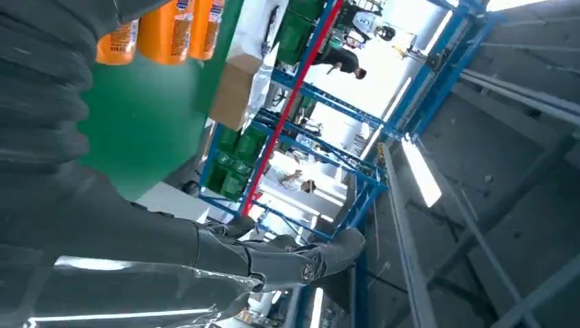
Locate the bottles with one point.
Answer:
[167, 26]

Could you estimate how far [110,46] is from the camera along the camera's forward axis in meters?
0.38
